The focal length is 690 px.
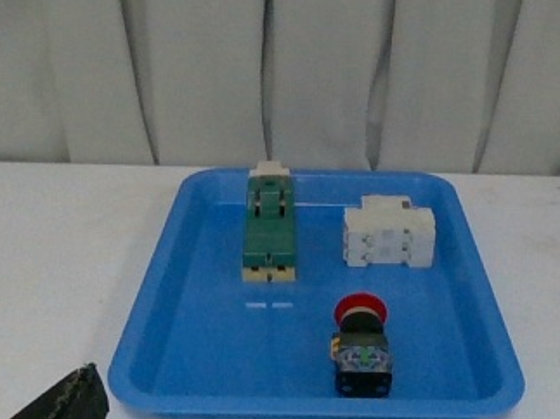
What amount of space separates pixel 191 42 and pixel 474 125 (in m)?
0.295

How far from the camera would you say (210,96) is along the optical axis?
709 mm

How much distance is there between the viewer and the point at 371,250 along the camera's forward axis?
586mm

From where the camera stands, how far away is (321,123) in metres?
0.716

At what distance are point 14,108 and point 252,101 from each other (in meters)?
0.250

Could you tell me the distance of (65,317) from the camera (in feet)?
1.771

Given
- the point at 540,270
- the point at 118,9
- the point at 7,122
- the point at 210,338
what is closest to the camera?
the point at 210,338

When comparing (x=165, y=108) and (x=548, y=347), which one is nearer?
(x=548, y=347)

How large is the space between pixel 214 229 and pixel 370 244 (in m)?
0.152

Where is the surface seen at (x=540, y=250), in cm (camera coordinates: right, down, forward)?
(23.6, 3.7, 61.6)

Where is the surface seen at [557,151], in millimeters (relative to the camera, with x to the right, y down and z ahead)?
(296, -62, 726)

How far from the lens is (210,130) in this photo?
73.1 cm

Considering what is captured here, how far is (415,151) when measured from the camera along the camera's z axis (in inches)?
28.56

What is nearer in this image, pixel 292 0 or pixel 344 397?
pixel 344 397

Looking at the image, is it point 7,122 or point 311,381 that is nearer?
point 311,381

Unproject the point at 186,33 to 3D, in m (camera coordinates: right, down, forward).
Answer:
(-0.089, -0.169, 0.675)

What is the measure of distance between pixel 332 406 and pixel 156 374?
0.130 metres

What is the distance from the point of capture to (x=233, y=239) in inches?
24.88

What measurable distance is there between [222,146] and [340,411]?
39.3 centimetres

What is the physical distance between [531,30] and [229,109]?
12.02 inches

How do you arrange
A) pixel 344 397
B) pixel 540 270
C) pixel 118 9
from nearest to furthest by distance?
pixel 344 397
pixel 540 270
pixel 118 9

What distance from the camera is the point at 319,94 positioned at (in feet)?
2.294

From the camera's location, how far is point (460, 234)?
0.580 m
